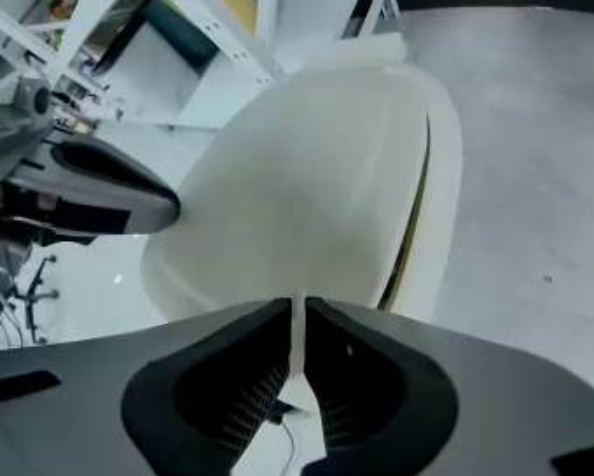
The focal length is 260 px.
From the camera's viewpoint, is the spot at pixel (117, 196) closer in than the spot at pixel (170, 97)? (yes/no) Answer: Yes
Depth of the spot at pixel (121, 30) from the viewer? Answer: 19.7 inches
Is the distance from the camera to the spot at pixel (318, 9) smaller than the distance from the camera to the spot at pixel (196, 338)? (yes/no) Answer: No
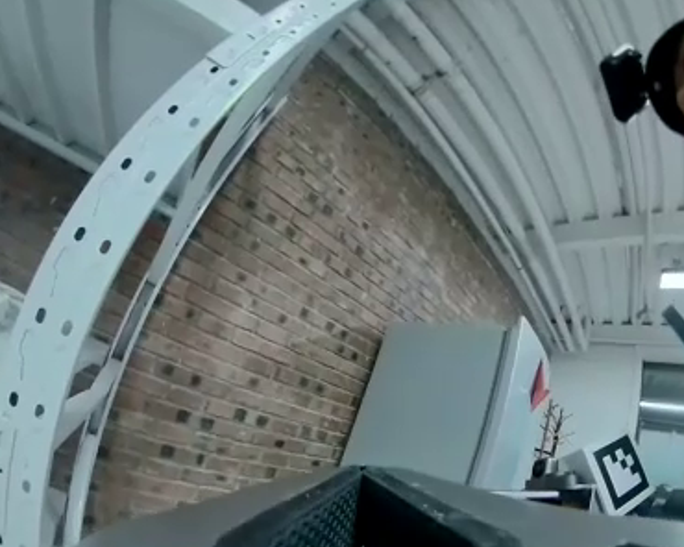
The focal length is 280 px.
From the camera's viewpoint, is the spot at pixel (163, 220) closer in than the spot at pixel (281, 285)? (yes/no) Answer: Yes
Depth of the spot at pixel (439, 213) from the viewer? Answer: 62.6 inches
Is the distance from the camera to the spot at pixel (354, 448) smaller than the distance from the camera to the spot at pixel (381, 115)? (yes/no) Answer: Yes
